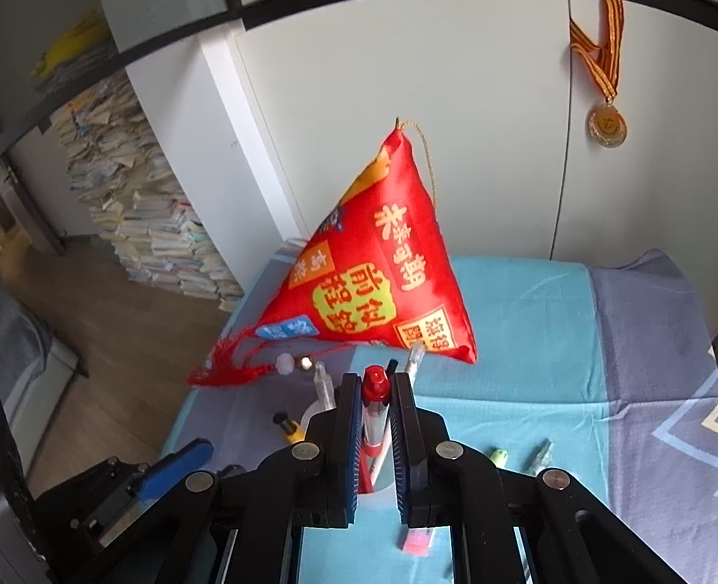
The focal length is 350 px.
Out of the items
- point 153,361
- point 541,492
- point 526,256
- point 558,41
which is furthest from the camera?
point 153,361

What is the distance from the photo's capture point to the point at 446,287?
28.5 centimetres

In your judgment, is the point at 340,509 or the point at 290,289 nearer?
the point at 340,509

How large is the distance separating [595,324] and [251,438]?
1.206 ft

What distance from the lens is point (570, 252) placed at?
22.42 inches

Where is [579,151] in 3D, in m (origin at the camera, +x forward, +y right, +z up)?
(0.425, 0.336, 0.217)

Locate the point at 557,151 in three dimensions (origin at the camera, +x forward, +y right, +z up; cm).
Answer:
(44.2, 30.2, 21.7)

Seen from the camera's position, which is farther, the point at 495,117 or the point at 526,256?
the point at 526,256

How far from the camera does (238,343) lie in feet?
1.293

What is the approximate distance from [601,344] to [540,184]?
31.9 centimetres

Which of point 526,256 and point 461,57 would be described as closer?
point 461,57

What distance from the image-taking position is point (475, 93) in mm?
426

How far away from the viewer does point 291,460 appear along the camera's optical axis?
0.077 m

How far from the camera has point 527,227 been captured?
22.47 inches

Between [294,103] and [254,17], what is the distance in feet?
0.597

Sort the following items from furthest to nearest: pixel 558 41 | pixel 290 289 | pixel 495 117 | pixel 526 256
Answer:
pixel 526 256, pixel 495 117, pixel 558 41, pixel 290 289

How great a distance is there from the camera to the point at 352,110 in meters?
0.516

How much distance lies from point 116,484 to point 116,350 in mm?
1401

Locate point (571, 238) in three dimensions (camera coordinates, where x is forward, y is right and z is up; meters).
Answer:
(0.548, 0.387, 0.099)

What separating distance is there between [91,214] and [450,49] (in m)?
1.527

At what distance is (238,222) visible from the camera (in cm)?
73.4

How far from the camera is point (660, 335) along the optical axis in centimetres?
26.4

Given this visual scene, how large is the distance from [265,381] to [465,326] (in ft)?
0.692
